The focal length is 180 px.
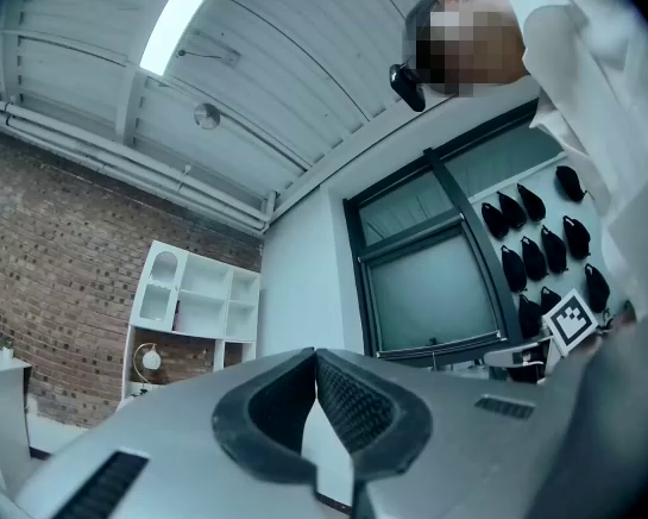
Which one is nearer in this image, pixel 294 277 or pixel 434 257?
pixel 434 257

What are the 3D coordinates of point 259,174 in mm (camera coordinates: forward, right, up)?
(1916, -746, 1000)

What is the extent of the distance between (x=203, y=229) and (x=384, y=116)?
7.232ft

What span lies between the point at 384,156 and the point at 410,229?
0.733 m

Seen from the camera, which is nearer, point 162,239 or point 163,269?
point 163,269

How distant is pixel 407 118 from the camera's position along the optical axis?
1.228 metres

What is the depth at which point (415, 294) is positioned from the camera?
1.237 m

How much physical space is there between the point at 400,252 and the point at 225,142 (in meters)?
1.981

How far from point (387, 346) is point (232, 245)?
6.421ft

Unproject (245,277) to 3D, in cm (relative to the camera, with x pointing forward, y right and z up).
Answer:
(180.7, -83.1, -19.8)

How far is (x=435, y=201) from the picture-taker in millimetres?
1387

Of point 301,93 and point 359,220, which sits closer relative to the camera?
point 301,93

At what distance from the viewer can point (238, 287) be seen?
182.2cm

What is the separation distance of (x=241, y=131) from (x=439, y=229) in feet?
6.350

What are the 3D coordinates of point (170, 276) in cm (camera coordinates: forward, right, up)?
(115.9, -121.3, -14.1)

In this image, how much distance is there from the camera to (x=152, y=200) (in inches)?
55.69

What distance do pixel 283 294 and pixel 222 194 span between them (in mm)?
1191

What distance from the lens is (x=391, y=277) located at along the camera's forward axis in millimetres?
1406

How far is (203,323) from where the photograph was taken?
4.690 ft

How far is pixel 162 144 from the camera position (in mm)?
1319

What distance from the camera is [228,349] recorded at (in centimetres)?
157.7
